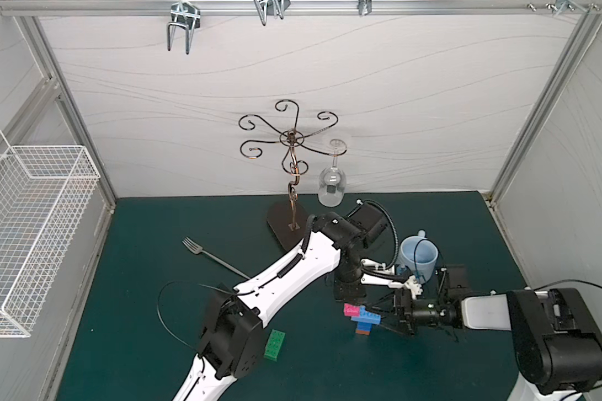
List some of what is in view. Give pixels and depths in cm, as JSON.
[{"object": "copper stand pole", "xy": [292, 140], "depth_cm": 91.6}, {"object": "wine glass hanging", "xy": [333, 185], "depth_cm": 99.6}, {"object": "silver metal fork", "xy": [192, 246], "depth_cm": 113.3}]
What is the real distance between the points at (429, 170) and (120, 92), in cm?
87.3
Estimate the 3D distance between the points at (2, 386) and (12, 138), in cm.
48.2
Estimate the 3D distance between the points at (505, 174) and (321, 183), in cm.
59.5
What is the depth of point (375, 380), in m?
0.898
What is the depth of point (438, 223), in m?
1.188
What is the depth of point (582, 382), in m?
0.522
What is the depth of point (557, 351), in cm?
50.9
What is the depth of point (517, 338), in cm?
55.4
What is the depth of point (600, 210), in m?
0.862
